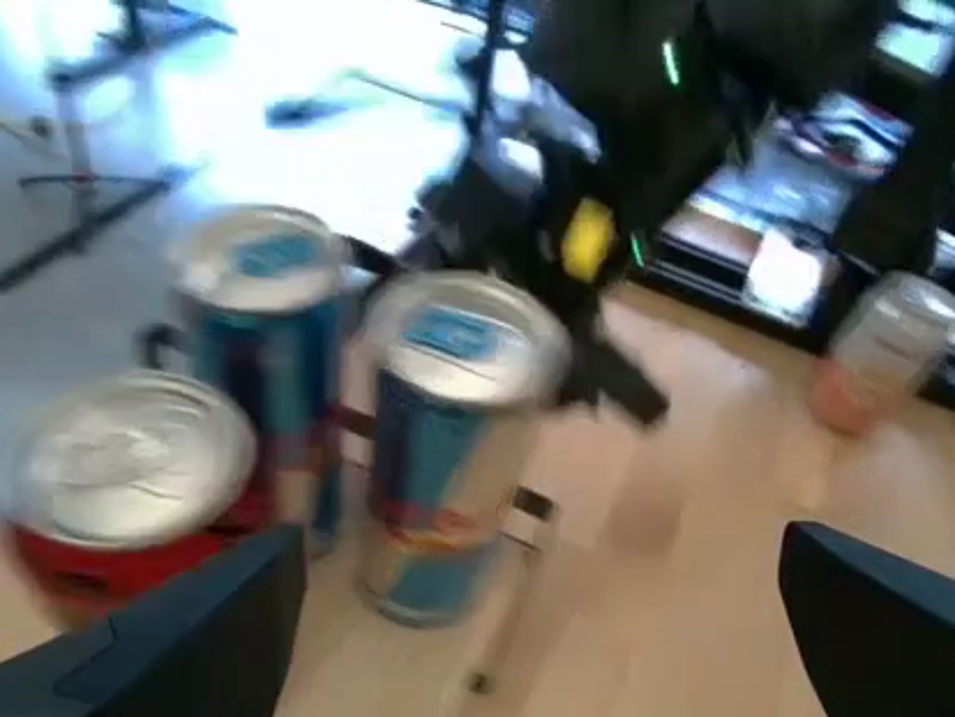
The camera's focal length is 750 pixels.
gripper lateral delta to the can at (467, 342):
10 mm to the left
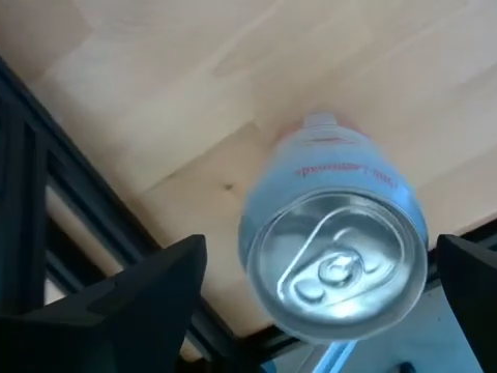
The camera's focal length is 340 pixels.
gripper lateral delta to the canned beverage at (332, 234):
4 mm to the right
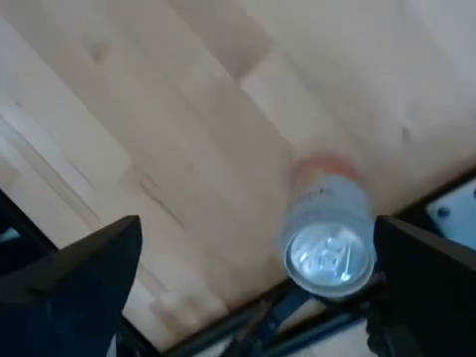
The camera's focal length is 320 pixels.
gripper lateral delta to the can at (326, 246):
49 mm to the right
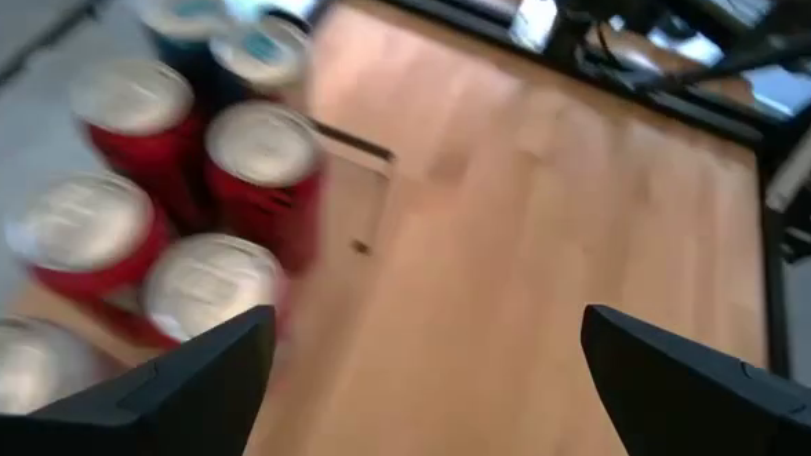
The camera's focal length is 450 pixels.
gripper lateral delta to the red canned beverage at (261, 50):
80 mm to the left
